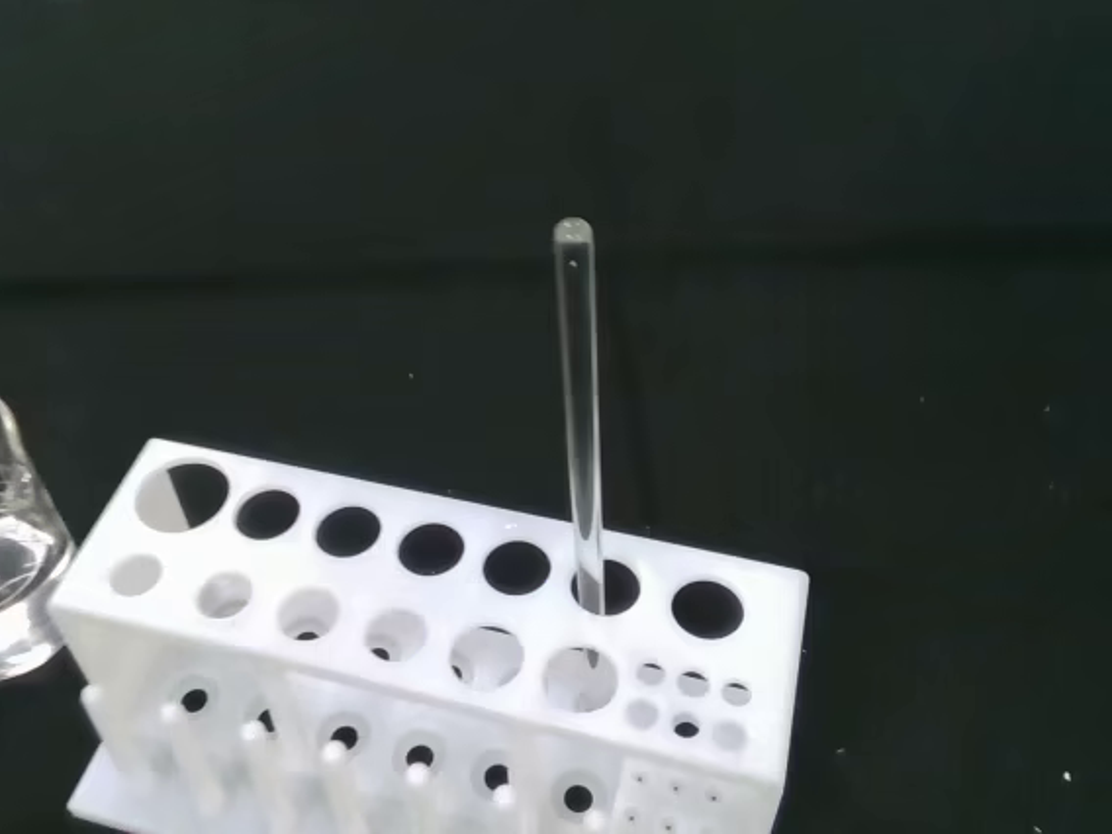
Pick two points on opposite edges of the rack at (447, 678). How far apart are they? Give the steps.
Actual span ≈ 22.8 cm
Edge pixels: (55, 625), (794, 710)
Span in pixels = √((794 − 55)² + (710 − 625)²) = 744 px
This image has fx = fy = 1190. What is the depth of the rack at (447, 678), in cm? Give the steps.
Distance from the camera = focal length × actual span / span in pixels = 1190 × 22.8 / 744 = 36.5 cm
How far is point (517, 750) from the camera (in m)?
0.354
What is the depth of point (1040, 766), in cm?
41.5
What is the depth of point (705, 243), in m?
0.606
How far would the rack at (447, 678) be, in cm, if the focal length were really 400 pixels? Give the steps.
Distance from the camera = focal length × actual span / span in pixels = 400 × 22.8 / 744 = 12.3 cm
